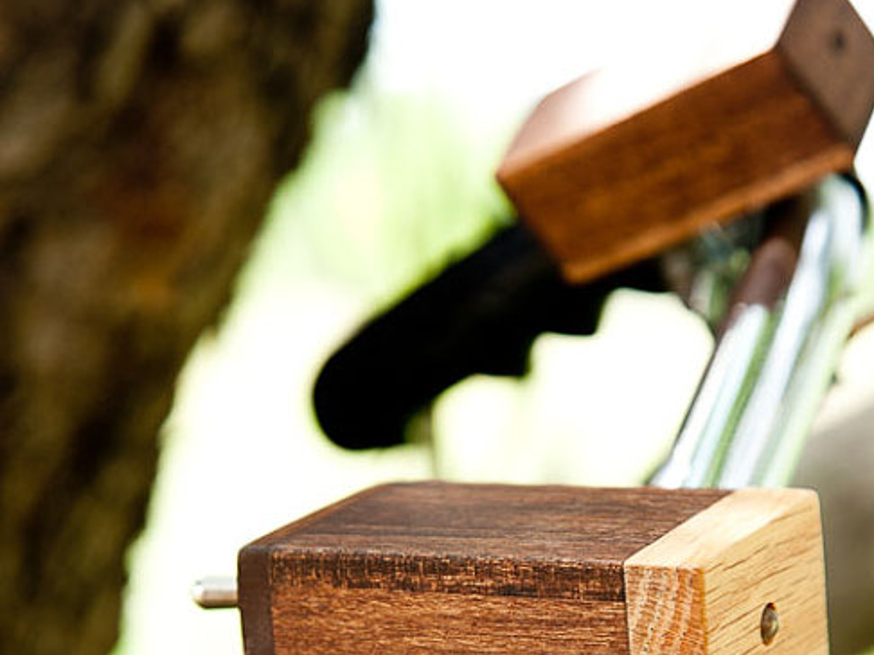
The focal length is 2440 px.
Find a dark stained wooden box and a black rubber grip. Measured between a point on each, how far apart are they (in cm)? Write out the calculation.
Dark stained wooden box: pixel (536, 618), depth: about 35.3 cm
Black rubber grip: pixel (457, 335), depth: about 50.0 cm
Difference across the image: about 6.0 cm
Depth difference = 50.0 - 35.3 = 14.7 cm
Distance = sqrt(difference across the image^2 + depth difference^2) = sqrt(6.0^2 + 14.7^2) = 15.9 cm
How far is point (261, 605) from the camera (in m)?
0.379
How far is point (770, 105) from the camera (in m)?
0.455
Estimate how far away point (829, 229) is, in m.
0.470
